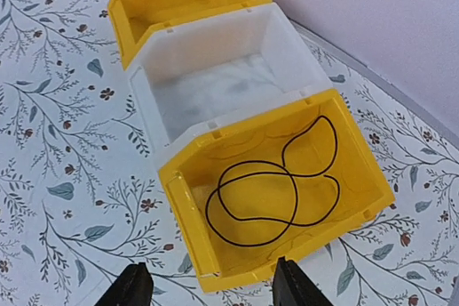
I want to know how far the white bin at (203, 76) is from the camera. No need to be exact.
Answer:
~36 cm.
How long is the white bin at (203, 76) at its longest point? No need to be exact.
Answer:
~18 cm.
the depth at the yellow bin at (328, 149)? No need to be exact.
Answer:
~29 cm.
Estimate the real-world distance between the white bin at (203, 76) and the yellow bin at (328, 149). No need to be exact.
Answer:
~17 cm.
